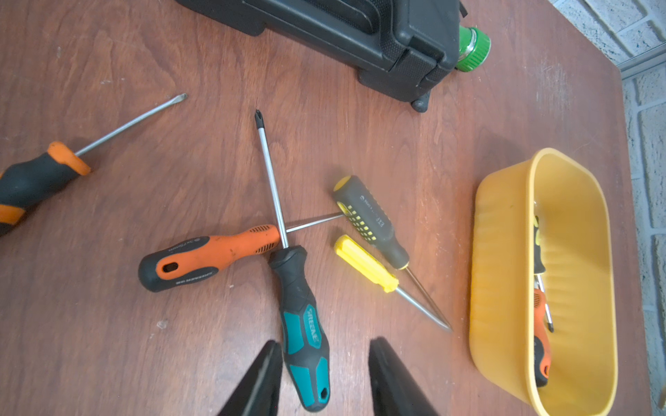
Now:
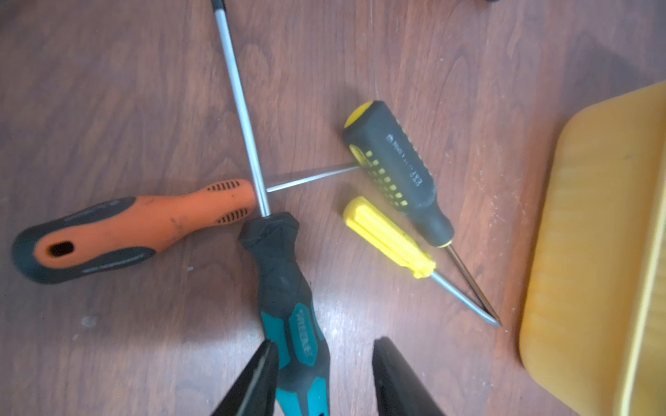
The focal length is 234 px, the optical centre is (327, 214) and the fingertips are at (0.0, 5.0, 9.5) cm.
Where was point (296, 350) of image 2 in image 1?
[307, 337]
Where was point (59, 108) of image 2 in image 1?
[160, 183]
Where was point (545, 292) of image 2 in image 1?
[480, 302]
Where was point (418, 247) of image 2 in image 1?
[386, 269]
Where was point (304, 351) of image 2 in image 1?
[313, 337]
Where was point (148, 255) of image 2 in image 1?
[213, 273]
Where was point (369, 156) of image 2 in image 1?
[349, 208]
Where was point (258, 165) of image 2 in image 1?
[281, 215]
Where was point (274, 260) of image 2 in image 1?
[292, 276]
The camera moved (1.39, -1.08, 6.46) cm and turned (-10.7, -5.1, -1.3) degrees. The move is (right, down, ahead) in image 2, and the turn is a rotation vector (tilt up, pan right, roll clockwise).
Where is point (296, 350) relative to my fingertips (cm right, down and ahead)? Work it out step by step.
Same point in image 1: (307, 337)
Lens distortion: small
Without the rotation = (307, 337) rotated by (10.7, 5.1, 1.3) degrees = (327, 285)
Disparity in y = 285 - 350 = -65 px
Pixels from centre = 285 - 214 = 71 px
Depth = (focal length * move down - pixels from centre * move ahead) / disparity = (234 * (-1.08) - 71 * 6.46) / (-65) = (-252.72 - 458.66) / (-65) = -711.38 / (-65) = 10.9 cm
Right of the camera: about -1.5 cm
Down from the camera: about 5.9 cm
Offset = (right, down, depth) - fingertips = (-1.5, 5.9, 10.9) - (0.0, 5.0, 9.5) = (-1.5, 0.9, 1.4) cm
Would closing now pinch that exact spot? maybe
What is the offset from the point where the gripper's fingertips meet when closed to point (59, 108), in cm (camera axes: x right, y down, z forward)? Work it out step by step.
Same point in image 1: (160, 183)
Lens distortion: small
Without the rotation = (160, 183) rotated by (10.7, 5.1, 1.3) degrees = (185, 136)
Disparity in x = 185 - 59 = 126 px
Pixels from centre = 185 - 327 = -142 px
Depth = (focal length * move right - pixels from centre * move ahead) / disparity = (234 * 1.39 - (-142) * 6.46) / 126 = (325.26 - (-917.32)) / 126 = 1242.58 / 126 = 9.9 cm
Right of the camera: about -11.4 cm
Down from the camera: about -4.2 cm
Offset = (right, down, depth) - fingertips = (-11.4, -4.2, 9.9) - (0.0, 5.0, 9.5) = (-11.4, -9.2, 0.4) cm
Would closing now pinch that exact spot? no
